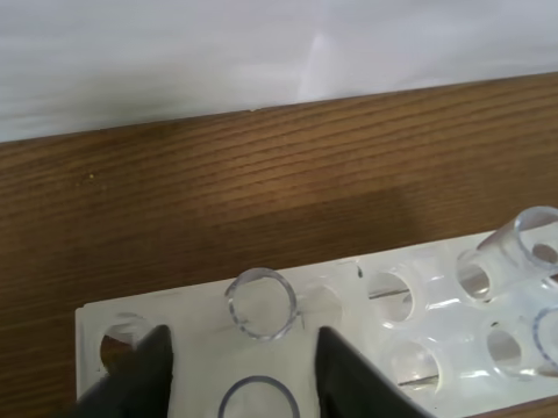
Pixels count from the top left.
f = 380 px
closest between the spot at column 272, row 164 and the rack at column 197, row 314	the rack at column 197, row 314
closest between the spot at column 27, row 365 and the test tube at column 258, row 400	the test tube at column 258, row 400
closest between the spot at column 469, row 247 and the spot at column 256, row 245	the spot at column 469, row 247
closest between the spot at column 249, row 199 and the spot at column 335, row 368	the spot at column 335, row 368
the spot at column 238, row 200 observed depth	24 cm
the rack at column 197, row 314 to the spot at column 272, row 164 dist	15 cm
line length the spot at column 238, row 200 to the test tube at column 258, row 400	14 cm
